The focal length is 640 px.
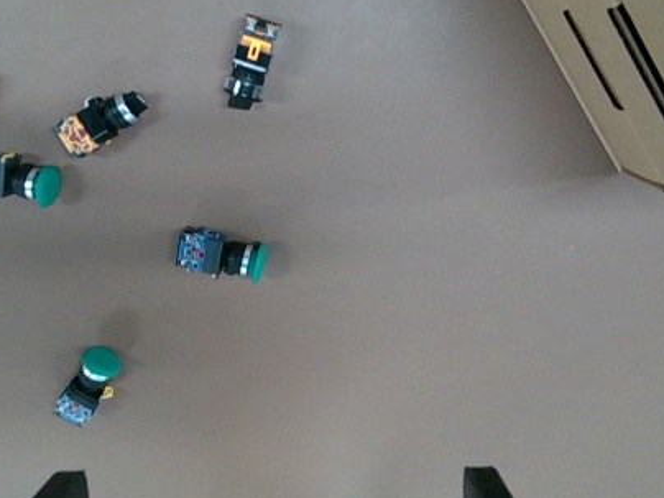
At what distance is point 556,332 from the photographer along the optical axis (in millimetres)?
638

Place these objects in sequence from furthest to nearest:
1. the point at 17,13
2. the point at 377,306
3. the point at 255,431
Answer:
the point at 255,431 → the point at 377,306 → the point at 17,13

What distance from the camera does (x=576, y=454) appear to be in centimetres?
68.5

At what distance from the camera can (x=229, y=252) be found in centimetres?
58.2

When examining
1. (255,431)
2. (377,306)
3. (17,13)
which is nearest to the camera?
(17,13)

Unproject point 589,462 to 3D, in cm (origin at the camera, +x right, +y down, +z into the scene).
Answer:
(27.7, 23.1, 68.8)

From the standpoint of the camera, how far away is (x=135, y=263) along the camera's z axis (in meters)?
0.604

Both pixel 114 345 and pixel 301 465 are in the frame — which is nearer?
pixel 114 345

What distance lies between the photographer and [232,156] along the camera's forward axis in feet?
1.883

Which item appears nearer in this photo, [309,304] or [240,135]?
[240,135]

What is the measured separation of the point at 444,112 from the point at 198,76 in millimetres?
219

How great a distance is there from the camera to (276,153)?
0.574 metres

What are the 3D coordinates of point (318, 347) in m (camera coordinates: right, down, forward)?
(-0.014, 0.099, 0.637)

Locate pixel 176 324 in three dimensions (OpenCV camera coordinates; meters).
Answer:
(-0.154, 0.075, 0.626)

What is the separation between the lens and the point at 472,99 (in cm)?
56.3

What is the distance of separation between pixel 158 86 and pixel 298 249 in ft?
0.633

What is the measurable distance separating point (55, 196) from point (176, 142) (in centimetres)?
12.1

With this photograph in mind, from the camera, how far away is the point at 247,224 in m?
0.594

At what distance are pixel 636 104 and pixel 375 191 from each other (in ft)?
0.748

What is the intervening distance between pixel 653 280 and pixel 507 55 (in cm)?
26.5

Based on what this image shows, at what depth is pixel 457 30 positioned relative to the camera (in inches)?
21.40

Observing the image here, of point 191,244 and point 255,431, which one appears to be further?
point 255,431

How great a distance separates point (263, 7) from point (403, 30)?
0.120 metres
